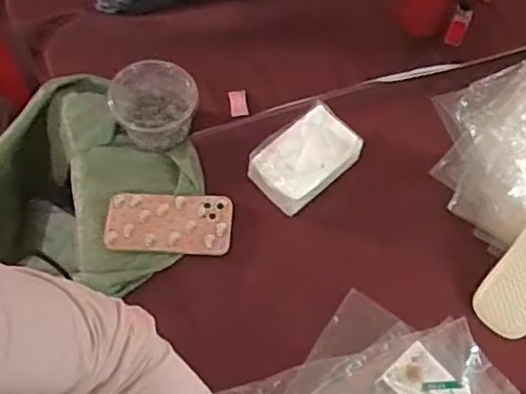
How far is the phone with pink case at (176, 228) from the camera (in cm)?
80.9
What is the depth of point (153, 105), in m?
0.801
